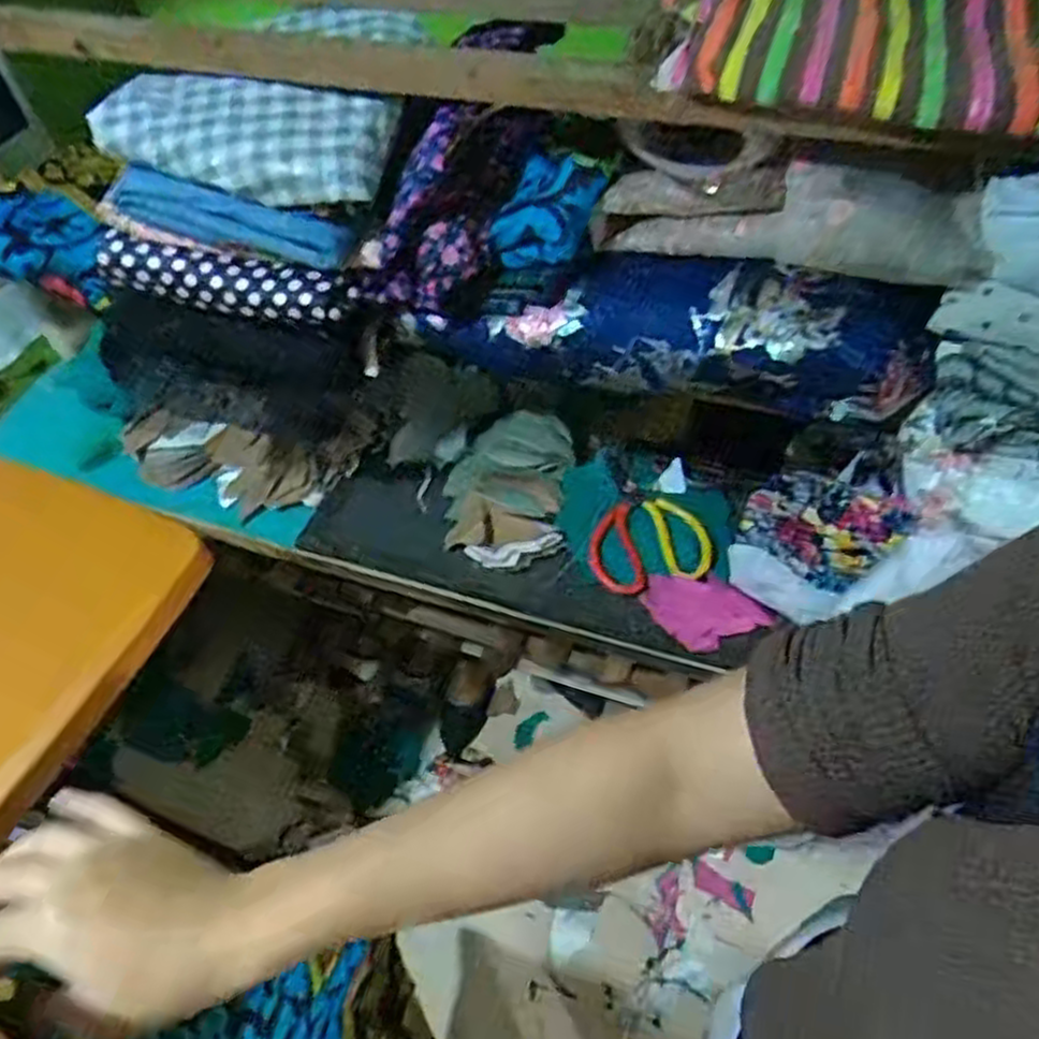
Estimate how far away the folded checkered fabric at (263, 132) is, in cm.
64.0
